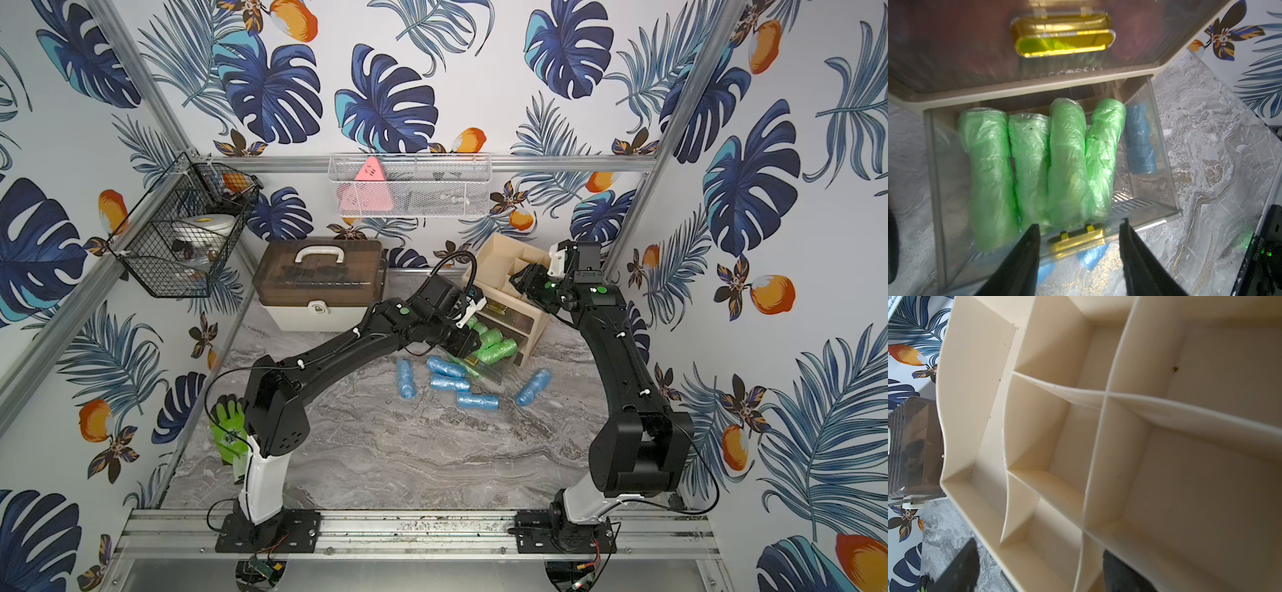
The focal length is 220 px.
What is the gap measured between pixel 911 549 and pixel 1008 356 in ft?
2.71

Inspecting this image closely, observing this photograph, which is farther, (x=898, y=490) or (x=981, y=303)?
(x=898, y=490)

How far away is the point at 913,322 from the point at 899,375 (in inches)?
8.22

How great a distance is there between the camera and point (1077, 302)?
4.95 inches

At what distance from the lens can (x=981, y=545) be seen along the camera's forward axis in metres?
0.50

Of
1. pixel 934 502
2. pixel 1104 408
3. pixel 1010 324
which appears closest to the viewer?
pixel 1104 408

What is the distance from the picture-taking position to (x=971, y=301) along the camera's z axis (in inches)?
6.01

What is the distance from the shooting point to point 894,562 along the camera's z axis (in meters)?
0.64

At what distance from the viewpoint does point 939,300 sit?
1.090ft

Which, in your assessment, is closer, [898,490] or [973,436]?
[973,436]

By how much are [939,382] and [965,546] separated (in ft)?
0.42

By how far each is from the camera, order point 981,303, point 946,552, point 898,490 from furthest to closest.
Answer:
point 946,552, point 898,490, point 981,303

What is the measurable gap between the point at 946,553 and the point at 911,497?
0.977ft

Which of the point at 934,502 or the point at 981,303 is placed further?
the point at 934,502

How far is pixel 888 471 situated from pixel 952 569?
44.6cm

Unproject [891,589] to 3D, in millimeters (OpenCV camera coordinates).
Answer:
(-598, 424, 622)

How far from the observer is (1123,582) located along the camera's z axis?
8.1 cm

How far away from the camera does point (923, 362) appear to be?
46.6cm

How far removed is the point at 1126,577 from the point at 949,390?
6.72 inches

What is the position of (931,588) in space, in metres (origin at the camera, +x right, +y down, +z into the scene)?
(-0.047, 0.041, 0.063)

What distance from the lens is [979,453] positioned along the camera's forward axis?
0.667 ft

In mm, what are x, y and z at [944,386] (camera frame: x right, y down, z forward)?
(-114, -43, 160)

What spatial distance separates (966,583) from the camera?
0.07 metres
